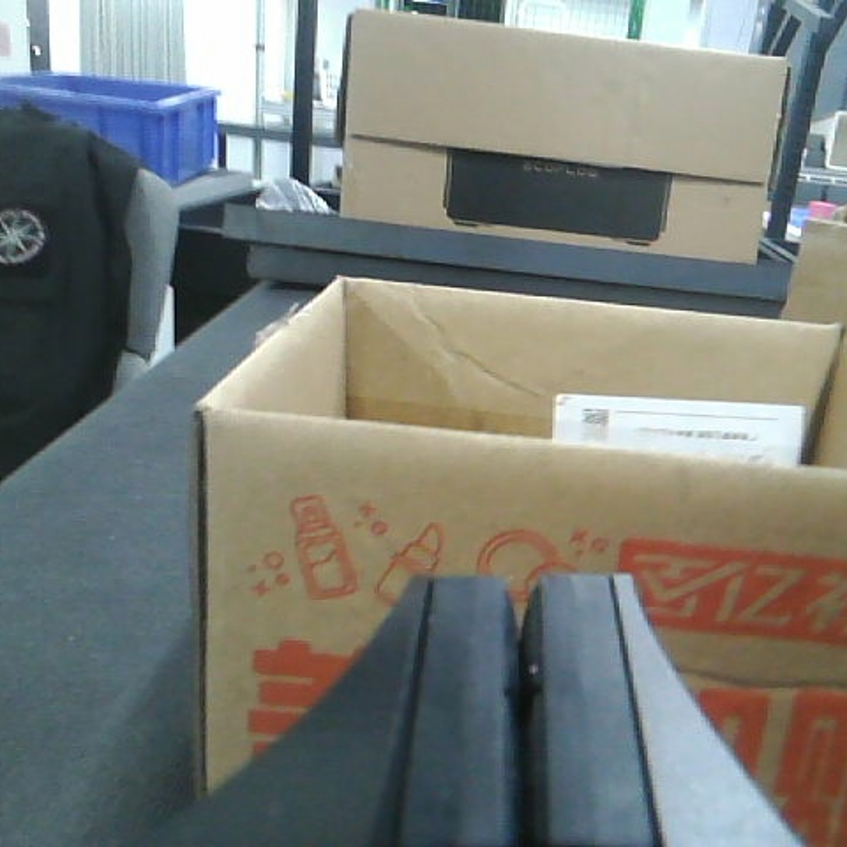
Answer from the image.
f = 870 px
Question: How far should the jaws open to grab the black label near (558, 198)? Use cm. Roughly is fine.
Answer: 7

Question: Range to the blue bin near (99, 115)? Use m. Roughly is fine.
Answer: 1.28

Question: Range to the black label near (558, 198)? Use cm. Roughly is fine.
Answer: 94

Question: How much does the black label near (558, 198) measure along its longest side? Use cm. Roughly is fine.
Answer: 24

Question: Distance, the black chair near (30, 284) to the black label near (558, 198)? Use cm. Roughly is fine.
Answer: 58

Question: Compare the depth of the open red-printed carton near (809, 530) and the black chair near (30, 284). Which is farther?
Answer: black chair

